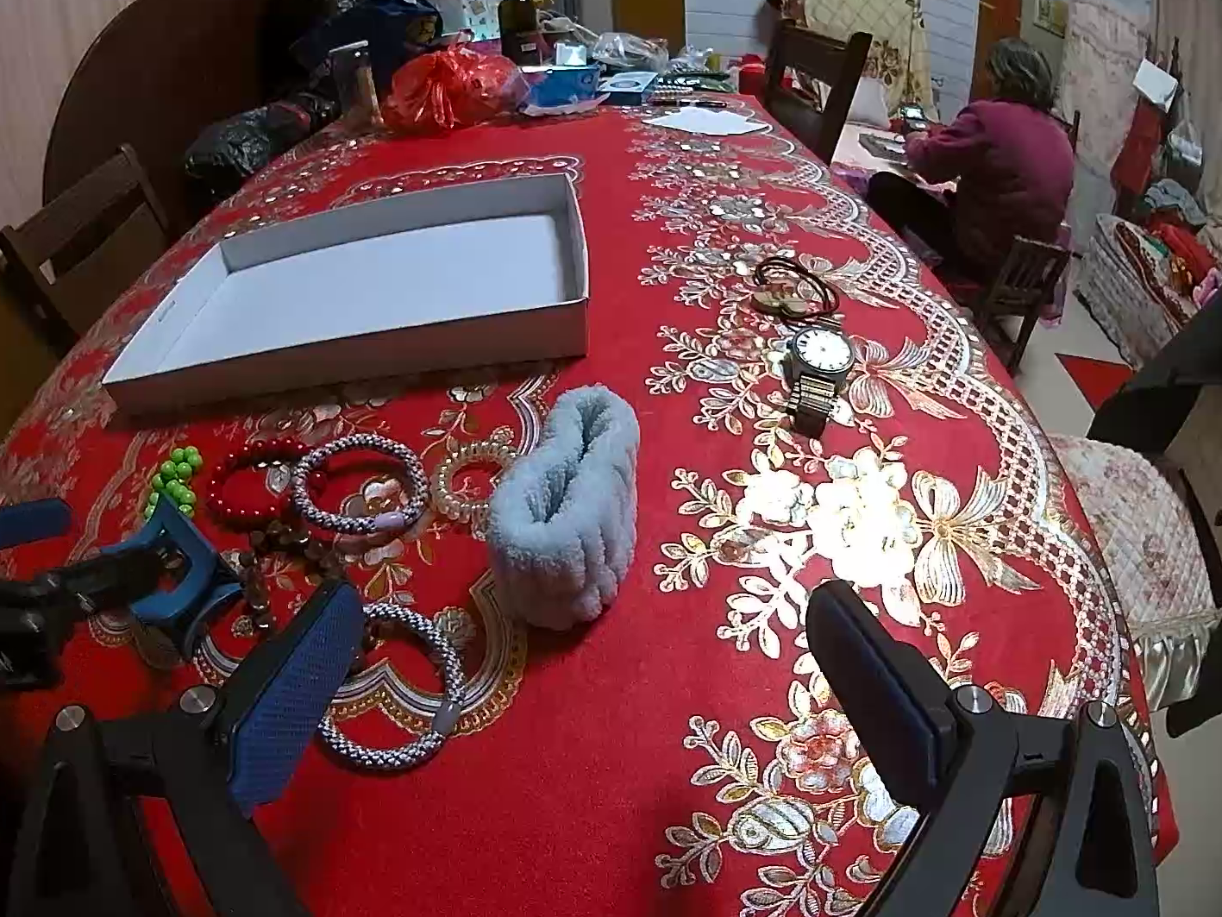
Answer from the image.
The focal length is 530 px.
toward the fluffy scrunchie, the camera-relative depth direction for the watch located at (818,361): closer
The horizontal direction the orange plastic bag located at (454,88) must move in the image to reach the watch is right.
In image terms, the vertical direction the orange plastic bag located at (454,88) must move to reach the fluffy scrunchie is down.
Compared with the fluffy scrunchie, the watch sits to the right in the photo.
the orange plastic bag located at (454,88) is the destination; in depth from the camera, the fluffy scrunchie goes farther
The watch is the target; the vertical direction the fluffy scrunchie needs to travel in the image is up.
